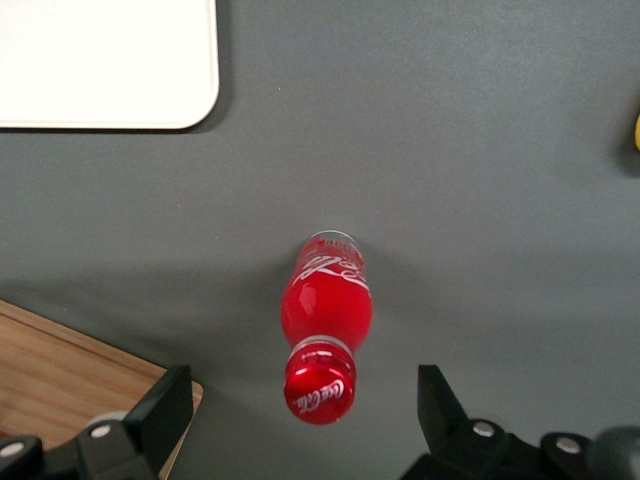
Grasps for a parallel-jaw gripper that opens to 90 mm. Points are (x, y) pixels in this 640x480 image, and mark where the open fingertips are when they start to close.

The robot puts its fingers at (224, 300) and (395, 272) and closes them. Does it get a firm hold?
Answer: No

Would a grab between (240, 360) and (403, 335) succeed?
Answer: Yes

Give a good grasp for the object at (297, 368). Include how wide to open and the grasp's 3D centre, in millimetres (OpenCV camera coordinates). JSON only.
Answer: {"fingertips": [[265, 353], [377, 358]], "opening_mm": 50, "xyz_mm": [-1, 52, 172]}

